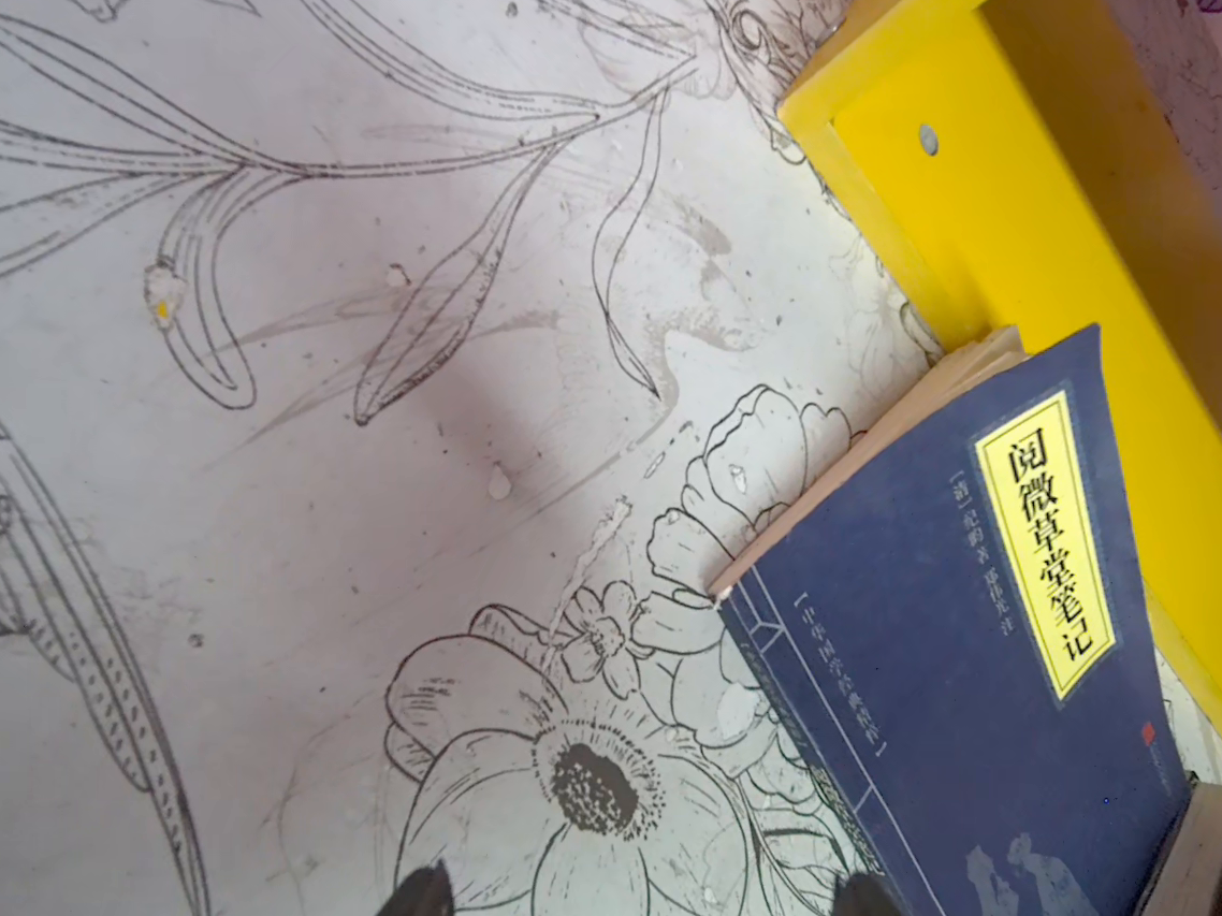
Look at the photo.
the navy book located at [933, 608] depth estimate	20.5 cm
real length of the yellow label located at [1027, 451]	8.9 cm
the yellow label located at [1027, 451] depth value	21.2 cm
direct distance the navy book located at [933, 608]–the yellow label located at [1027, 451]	5.2 cm
